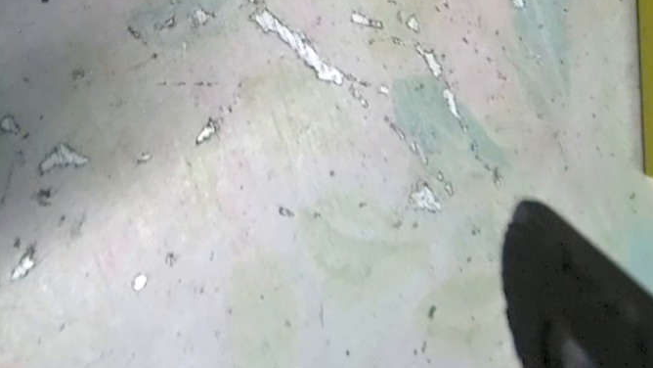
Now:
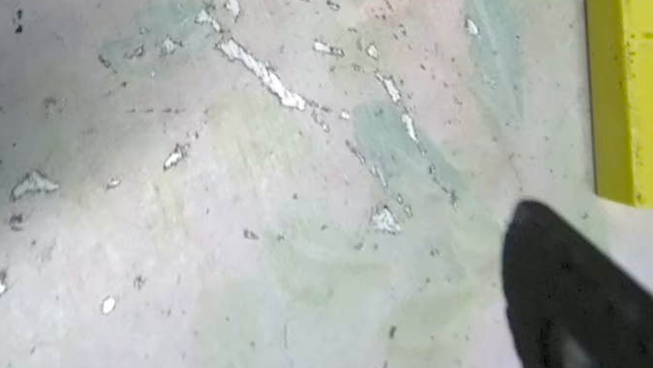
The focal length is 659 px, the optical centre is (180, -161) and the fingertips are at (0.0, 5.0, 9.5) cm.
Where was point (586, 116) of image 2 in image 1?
[635, 92]
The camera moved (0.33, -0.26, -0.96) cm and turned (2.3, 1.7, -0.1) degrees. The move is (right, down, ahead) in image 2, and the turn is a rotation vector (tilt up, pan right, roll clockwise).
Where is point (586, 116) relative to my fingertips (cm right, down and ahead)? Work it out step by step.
In image 1: (635, 92)
Lens distortion: small
Without the rotation = (635, 92) rotated by (-2.3, -1.7, 0.1) degrees = (613, 118)
Parallax in x = 613 - 586 = 27 px
Pixels from centre = 613 - 180 = 433 px
Depth = (focal length * move right - pixels from centre * move ahead) / parallax = (659 * 0.33 - 433 * (-0.96)) / 27 = (217.47 - (-415.68)) / 27 = 633.15 / 27 = 23.4 cm
Right of the camera: about 14.5 cm
Down from the camera: about 9.2 cm
Offset = (right, down, depth) - fingertips = (14.5, 9.2, 23.4) - (0.0, 5.0, 9.5) = (14.5, 4.2, 13.9) cm
Between the fingers? no
